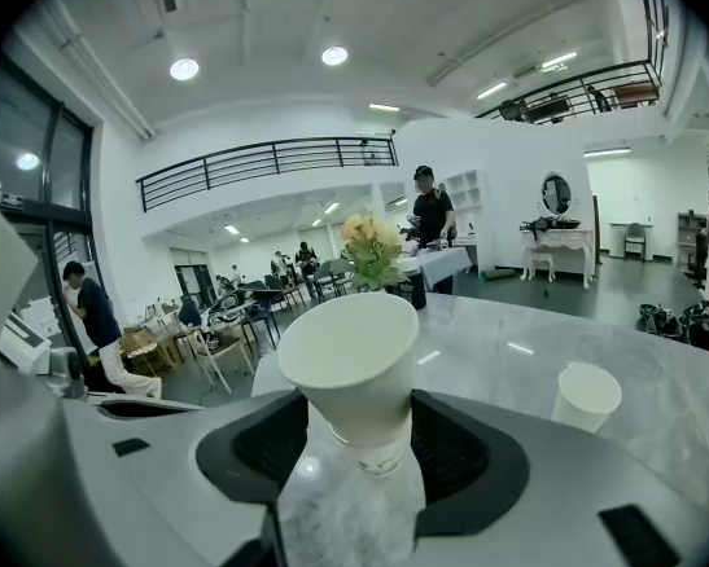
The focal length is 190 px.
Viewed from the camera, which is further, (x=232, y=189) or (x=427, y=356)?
(x=232, y=189)

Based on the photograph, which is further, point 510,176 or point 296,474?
point 510,176

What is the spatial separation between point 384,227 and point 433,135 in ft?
15.234

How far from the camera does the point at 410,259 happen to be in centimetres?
58.5

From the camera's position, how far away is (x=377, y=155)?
4.722 meters

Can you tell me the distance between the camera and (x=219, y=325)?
1.691 metres

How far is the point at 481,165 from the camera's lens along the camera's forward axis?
2.837 metres

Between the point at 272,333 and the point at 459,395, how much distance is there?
9.655 feet

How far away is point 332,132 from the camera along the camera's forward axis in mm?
4295

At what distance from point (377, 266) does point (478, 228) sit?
3.466 m

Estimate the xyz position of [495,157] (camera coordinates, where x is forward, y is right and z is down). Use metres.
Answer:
(2.580, 2.362, -2.182)

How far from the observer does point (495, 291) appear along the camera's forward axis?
233.8 centimetres

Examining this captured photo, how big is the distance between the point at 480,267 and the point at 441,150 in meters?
2.544

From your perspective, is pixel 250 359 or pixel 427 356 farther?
pixel 250 359

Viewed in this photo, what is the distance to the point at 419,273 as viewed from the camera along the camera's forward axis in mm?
574

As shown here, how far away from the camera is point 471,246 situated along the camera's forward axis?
3.206 meters

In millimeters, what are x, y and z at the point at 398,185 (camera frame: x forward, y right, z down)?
(4892, 1159, -2622)
